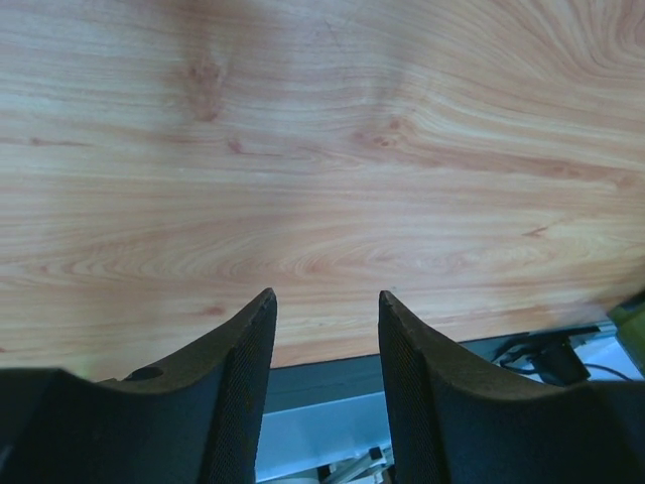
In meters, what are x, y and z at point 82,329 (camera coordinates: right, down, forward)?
(-0.161, 0.055, 0.253)

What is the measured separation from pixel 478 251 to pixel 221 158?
22.7 cm

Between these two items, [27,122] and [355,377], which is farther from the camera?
[355,377]

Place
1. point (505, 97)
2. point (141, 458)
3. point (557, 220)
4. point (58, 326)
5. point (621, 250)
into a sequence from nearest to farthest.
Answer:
point (141, 458) < point (505, 97) < point (58, 326) < point (557, 220) < point (621, 250)

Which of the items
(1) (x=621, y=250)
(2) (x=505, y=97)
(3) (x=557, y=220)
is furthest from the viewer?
(1) (x=621, y=250)

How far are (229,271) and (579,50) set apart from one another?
0.23m

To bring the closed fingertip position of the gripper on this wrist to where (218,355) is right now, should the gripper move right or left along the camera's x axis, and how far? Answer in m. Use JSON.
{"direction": "left", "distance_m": 0.023}

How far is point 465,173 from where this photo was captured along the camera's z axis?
24.1cm

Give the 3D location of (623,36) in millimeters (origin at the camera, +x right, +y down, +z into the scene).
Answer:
(146, -103, 193)

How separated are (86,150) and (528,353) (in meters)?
0.60

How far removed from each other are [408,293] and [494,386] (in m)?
0.28

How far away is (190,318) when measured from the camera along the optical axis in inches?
10.97

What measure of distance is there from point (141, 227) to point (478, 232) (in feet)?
0.76

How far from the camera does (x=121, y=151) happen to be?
0.540 feet

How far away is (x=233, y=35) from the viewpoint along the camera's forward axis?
0.465 feet

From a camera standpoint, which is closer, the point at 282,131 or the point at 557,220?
the point at 282,131

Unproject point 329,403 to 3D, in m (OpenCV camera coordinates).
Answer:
(0.000, 0.211, 0.521)

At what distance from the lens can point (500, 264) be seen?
0.35 metres

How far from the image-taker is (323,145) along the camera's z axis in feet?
0.63

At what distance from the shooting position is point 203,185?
0.19 meters

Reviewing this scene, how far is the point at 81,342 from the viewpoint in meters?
0.26

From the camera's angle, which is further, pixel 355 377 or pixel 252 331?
pixel 355 377

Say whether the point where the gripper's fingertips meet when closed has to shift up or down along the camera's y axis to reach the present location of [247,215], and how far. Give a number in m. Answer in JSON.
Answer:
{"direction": "up", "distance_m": 0.037}

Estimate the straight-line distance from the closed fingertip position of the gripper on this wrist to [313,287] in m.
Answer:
0.15

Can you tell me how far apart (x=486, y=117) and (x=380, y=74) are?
0.07m

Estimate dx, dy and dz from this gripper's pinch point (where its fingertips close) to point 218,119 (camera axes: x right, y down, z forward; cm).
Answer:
(-4.6, -7.4, 1.7)

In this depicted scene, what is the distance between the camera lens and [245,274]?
258mm
